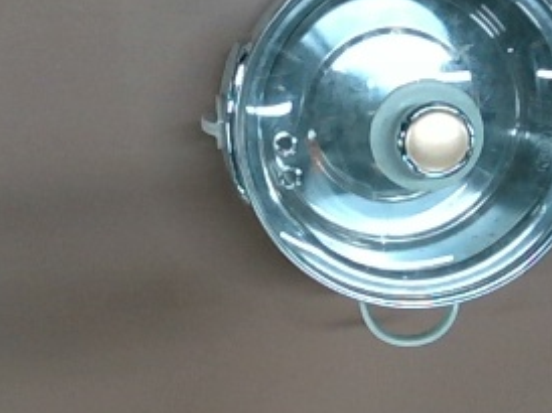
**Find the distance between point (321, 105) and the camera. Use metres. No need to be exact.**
0.59 m.

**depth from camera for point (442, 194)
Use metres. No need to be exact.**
0.57 m.

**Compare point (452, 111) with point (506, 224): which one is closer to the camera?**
Point (452, 111).

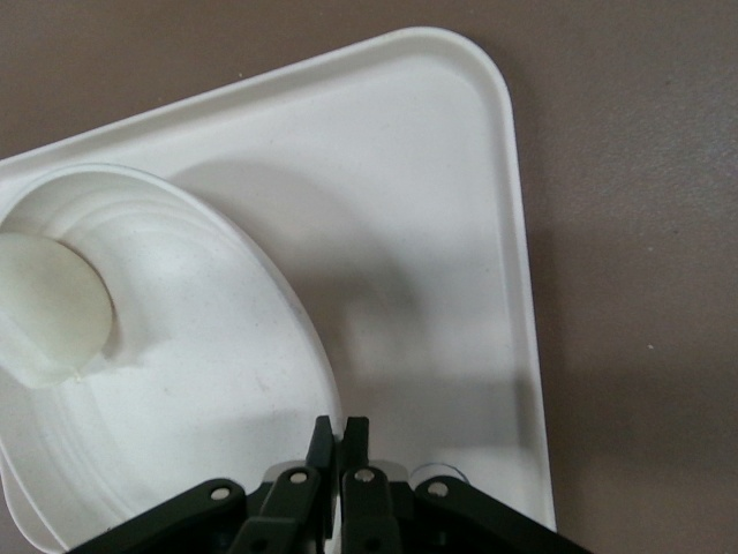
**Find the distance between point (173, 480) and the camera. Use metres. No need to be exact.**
0.22 m.

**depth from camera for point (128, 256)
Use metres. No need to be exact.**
0.20 m.

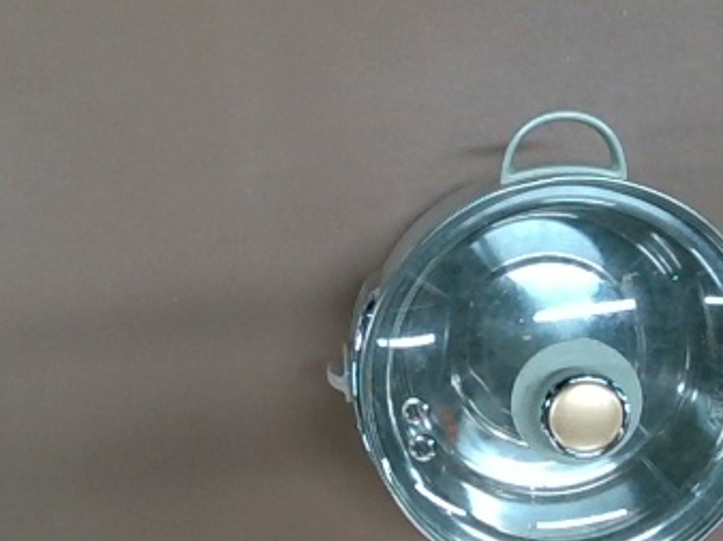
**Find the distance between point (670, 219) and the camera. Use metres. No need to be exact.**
0.45 m.

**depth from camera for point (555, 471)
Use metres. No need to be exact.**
0.53 m.

